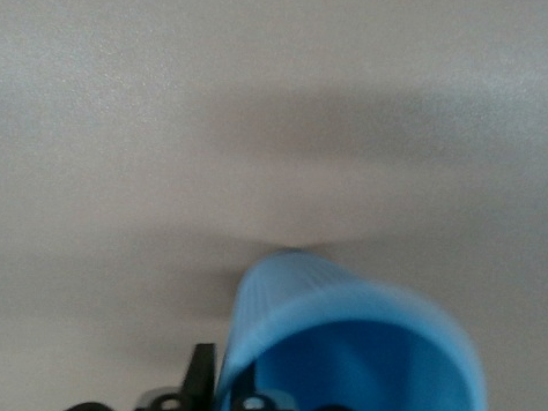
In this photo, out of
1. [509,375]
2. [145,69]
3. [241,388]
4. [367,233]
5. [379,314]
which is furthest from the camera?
[509,375]

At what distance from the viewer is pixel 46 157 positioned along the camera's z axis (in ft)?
0.676

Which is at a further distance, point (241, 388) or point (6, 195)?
point (6, 195)

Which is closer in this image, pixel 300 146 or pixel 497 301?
pixel 300 146

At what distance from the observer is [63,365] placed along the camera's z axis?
23.1 cm

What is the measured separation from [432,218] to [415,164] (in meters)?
0.029

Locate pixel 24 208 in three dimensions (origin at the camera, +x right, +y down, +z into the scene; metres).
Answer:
(-0.121, 0.001, 0.211)

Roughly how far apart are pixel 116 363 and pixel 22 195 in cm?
9.9

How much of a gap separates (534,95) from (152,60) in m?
0.177

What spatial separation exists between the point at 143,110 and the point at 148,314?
0.103 metres

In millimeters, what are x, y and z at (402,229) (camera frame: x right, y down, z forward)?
(64, 12, 226)

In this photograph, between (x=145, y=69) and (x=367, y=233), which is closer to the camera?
(x=145, y=69)

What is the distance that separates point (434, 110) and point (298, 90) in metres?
0.064

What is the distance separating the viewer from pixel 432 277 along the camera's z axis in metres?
0.233

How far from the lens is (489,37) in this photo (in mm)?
207

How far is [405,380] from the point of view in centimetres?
17.7

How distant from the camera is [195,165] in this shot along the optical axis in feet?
0.694

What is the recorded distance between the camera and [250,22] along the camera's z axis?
0.652ft

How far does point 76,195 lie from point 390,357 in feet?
0.530

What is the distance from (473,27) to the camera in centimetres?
20.6

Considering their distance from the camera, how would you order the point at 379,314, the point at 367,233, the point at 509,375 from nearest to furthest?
the point at 379,314
the point at 367,233
the point at 509,375

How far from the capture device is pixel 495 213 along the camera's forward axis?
22.7 cm

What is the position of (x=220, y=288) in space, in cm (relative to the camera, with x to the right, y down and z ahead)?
(-2.8, 4.2, 22.6)
